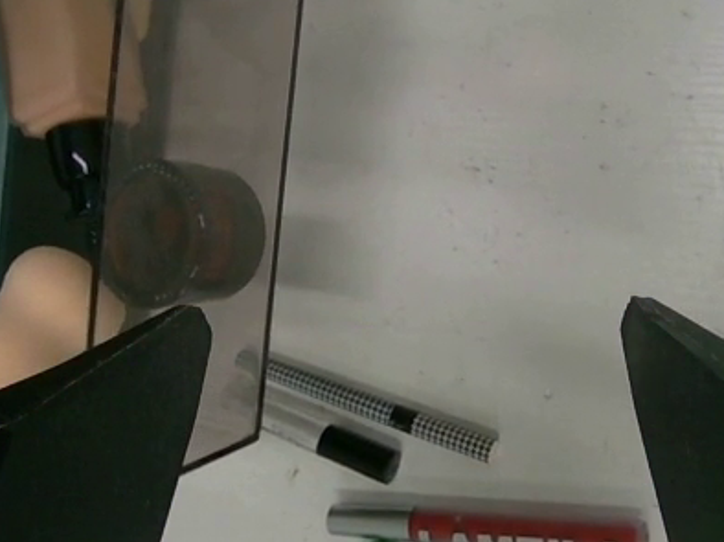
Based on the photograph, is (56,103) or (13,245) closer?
(56,103)

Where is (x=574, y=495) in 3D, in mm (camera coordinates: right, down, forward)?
(82, 86, 277)

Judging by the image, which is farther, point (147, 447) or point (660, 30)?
point (660, 30)

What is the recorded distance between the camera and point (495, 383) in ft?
0.956

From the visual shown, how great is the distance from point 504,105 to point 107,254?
0.169 meters

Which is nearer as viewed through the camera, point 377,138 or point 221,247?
point 221,247

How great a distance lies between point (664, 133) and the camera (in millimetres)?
255

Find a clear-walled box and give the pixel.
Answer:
[225,17]

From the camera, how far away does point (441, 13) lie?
297mm

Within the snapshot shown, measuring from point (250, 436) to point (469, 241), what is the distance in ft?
0.375

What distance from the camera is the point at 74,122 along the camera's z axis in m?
0.244

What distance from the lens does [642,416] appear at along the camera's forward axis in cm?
13.4

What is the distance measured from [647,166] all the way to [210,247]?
0.520 feet

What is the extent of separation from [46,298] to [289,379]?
12.1 cm

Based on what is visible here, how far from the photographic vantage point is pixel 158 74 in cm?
18.7

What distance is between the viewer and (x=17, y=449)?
3.49 inches

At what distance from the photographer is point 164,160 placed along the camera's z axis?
194 millimetres

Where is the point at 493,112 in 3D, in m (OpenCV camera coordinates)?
(0.053, -0.064, 0.287)
